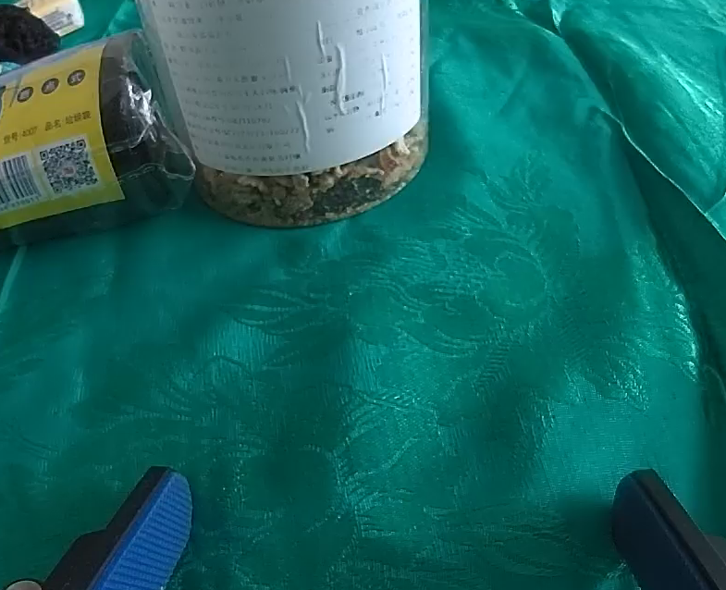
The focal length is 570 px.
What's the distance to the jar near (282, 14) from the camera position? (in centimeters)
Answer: around 11.7 centimeters
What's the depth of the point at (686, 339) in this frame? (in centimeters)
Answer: around 12.9 centimeters
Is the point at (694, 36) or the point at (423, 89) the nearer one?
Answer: the point at (423, 89)
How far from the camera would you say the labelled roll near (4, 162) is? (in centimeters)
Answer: around 13.7 centimeters
